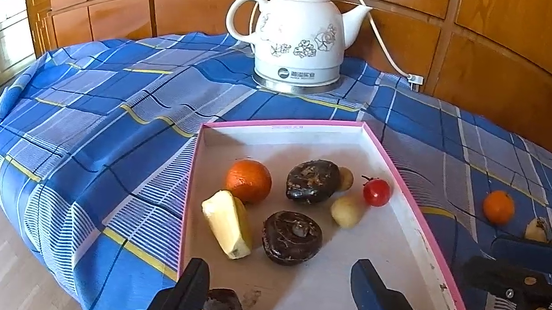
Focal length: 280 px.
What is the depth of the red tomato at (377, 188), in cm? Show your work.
Real size ≈ 2.6 cm
Edges: (377, 178), (377, 206)
Size in the image = 206 - 178 = 28 px
Depth = focal length · real size / size in the image = 280 · 2.6 / 28 = 26.0 cm
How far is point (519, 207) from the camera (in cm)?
28.5
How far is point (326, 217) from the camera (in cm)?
24.4
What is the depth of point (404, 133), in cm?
36.4
